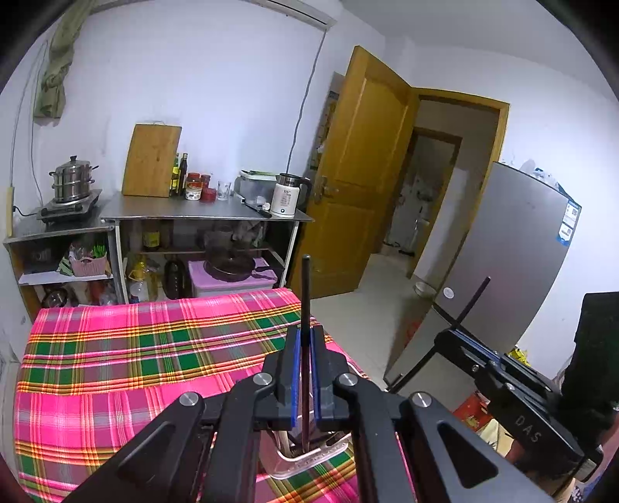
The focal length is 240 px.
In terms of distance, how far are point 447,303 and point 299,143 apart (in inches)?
56.58

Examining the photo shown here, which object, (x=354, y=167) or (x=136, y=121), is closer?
(x=136, y=121)

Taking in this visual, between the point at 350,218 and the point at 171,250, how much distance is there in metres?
1.274

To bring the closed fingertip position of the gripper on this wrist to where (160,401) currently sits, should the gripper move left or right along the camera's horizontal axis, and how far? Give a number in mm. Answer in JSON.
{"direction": "left", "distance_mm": 244}

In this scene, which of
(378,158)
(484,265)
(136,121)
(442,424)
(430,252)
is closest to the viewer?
(442,424)

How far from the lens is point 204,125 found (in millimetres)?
1169

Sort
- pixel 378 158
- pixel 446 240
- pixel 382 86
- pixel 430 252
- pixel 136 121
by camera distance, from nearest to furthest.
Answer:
pixel 136 121 < pixel 382 86 < pixel 378 158 < pixel 446 240 < pixel 430 252

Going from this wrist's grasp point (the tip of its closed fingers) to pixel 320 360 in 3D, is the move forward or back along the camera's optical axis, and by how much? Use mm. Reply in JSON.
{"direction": "back", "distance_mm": 42}

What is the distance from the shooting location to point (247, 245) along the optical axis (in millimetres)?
1592

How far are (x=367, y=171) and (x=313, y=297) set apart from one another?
42.46 inches

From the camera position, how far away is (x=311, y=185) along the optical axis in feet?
4.255

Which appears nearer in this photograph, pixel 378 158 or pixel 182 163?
pixel 182 163

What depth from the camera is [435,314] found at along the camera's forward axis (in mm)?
1049

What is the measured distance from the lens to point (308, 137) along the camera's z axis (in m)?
1.581

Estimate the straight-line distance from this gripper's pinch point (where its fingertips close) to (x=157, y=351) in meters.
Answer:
0.407

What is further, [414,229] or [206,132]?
[414,229]

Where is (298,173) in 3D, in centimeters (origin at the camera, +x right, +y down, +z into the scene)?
(-6.7, -74.2, 170.4)

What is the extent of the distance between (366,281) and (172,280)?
1.903 meters

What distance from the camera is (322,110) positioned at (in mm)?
1500

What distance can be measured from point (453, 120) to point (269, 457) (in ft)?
11.115

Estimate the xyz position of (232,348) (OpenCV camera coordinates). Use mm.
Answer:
(-155, 161, 458)

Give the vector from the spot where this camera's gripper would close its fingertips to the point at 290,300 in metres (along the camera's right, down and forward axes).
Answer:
(-0.046, 0.051, 0.544)

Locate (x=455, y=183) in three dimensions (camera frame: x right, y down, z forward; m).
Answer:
(1.775, -1.040, 2.299)

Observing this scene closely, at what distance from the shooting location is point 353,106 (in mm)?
1227

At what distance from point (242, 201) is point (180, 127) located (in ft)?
2.077

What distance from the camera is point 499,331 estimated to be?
30.13 inches

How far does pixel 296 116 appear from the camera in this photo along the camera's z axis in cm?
143.7
